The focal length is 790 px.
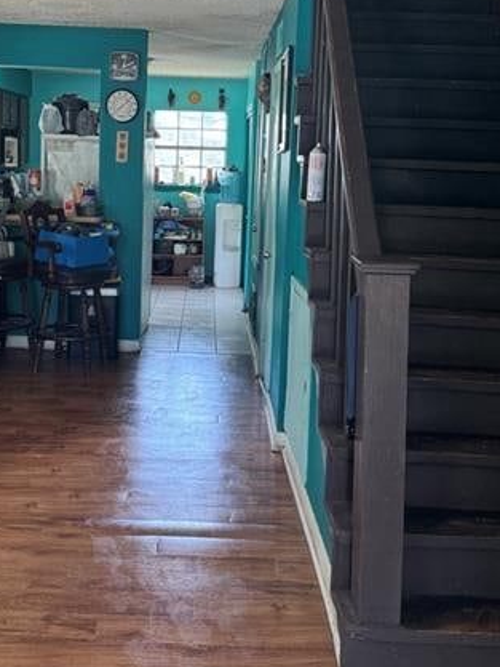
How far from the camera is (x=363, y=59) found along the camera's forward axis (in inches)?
145

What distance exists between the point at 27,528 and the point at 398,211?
1875 mm

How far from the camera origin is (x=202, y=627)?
8.34ft

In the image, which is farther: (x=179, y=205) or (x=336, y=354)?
(x=179, y=205)

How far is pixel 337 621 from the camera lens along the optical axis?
246 cm

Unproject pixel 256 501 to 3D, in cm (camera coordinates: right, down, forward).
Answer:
(2, 70, 346)

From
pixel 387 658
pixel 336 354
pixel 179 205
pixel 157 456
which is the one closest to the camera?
pixel 387 658

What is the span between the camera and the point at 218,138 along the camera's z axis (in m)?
9.81

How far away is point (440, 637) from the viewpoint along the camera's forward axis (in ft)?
7.57

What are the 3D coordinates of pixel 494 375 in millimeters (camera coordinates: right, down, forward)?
(817, 130, 2745)

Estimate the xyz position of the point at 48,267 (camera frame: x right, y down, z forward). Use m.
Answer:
(-1.34, -0.44, 5.15)

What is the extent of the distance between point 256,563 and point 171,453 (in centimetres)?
106

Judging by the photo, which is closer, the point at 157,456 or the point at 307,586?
the point at 307,586

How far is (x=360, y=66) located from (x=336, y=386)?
183cm

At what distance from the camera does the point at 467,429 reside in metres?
2.68

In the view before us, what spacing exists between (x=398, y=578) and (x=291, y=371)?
161cm

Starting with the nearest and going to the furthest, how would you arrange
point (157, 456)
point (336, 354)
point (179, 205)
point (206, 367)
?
point (336, 354)
point (157, 456)
point (206, 367)
point (179, 205)

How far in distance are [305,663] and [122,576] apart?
0.71m

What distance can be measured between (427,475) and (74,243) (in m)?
3.21

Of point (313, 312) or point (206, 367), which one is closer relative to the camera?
point (313, 312)

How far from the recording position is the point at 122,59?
5.46m

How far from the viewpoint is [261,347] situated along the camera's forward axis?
530 cm

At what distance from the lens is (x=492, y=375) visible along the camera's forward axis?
2.74 meters
